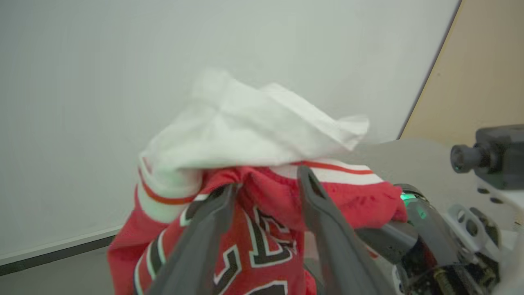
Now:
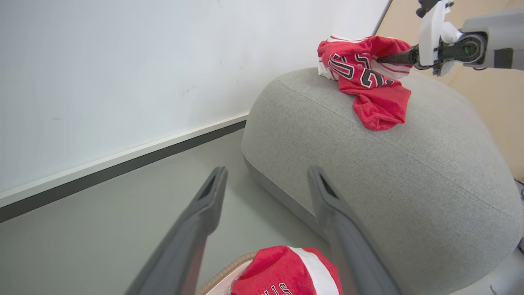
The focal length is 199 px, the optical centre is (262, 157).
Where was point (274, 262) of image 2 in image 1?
out of view
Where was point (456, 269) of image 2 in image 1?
out of view
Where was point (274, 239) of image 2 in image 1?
out of view
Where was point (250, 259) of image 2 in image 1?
out of view
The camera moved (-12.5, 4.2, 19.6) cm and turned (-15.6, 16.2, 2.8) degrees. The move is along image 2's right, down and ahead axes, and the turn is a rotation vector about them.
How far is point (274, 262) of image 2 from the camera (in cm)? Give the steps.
Match in image 1: out of view, so can't triangulate
Depth: about 30.6 cm
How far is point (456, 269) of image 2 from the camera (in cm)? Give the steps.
Match in image 1: out of view, so can't triangulate
Depth: about 30.8 cm
